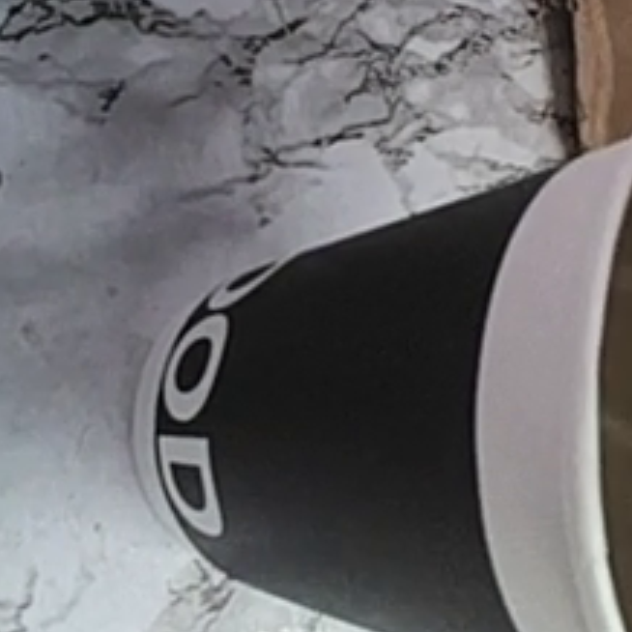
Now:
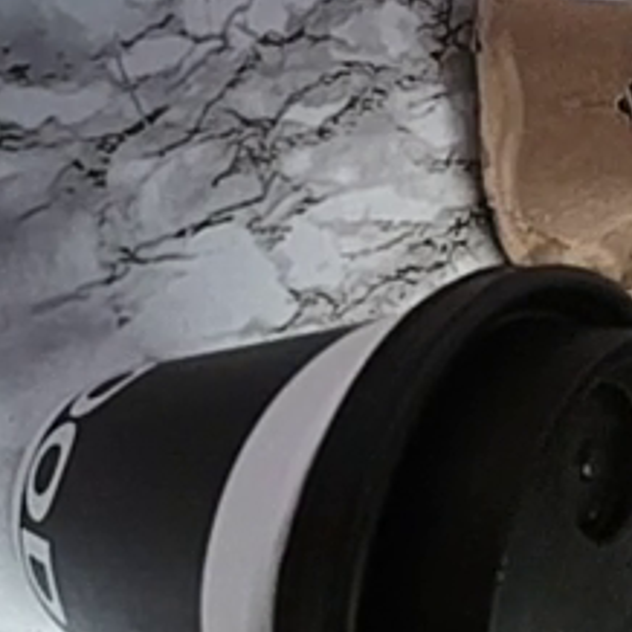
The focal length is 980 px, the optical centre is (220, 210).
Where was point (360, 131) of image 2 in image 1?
[471, 72]
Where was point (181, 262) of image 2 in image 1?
[317, 170]
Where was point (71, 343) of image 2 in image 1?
[215, 237]
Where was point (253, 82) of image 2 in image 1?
[380, 9]
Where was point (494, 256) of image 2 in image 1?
hidden
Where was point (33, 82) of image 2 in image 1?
out of view
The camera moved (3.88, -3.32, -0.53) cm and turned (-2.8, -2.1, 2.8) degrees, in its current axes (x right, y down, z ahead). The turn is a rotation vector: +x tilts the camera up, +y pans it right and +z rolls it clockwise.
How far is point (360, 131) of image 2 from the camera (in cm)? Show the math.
In image 1: (471, 72)
Lens distortion: too large to triangulate
Depth by eye ~ 26.4 cm
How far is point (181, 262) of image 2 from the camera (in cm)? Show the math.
In image 1: (317, 170)
Lens distortion: small
With the camera's turn undone = (317, 170) rotated by (2.8, 2.1, -2.8) degrees = (351, 116)
Disparity in x = 351 - 181 = 170 px
Pixels from centre = 351 - 220 = 131 px
Depth = (focal length * move right - pixels from centre * move ahead) / disparity = (980 * 3.88 - 131 * (-0.53)) / 170 = (3802.4 - (-69.43)) / 170 = 3871.83 / 170 = 22.8 cm
